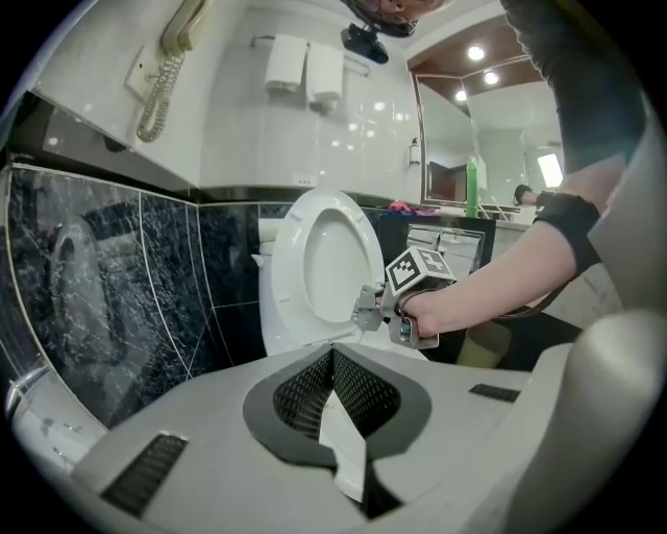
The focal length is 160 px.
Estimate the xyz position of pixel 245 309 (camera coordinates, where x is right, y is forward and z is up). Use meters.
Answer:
(-0.356, 0.611, -0.194)

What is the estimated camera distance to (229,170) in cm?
46.2

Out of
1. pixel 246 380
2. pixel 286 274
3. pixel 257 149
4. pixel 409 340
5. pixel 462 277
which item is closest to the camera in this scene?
pixel 246 380

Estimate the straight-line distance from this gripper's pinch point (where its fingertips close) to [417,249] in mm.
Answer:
201

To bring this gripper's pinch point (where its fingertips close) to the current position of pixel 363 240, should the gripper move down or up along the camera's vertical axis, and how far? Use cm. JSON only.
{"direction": "up", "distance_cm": 12.4}

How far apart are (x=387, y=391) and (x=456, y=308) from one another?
194 millimetres

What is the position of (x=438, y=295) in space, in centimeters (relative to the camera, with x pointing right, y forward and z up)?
(16.0, 20.2, -4.7)

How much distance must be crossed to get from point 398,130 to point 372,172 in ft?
1.181

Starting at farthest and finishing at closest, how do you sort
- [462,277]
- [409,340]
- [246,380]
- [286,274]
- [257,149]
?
1. [257,149]
2. [462,277]
3. [286,274]
4. [409,340]
5. [246,380]

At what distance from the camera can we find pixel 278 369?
0.072 metres

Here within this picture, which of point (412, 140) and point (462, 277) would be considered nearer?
point (462, 277)

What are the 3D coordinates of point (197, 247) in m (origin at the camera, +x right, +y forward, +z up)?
(-0.456, 0.452, 0.056)

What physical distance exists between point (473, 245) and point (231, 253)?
845mm

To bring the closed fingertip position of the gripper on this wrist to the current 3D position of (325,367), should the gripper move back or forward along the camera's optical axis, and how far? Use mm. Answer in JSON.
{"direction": "back", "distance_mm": 19}

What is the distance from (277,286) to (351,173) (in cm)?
59.4

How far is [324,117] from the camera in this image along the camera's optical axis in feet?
1.761

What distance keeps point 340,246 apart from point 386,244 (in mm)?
392

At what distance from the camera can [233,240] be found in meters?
0.533

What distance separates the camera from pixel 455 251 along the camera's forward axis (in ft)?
1.469

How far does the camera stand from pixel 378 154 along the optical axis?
68.8 centimetres

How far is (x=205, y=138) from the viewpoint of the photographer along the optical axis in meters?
0.387

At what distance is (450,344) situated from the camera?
2.281 ft

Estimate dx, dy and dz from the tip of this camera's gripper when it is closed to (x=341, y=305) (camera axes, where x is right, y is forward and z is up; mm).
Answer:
(29, 370, -75)

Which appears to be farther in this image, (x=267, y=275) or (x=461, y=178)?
(x=461, y=178)

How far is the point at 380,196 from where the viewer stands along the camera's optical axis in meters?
0.755

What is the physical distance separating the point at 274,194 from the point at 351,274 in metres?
0.412
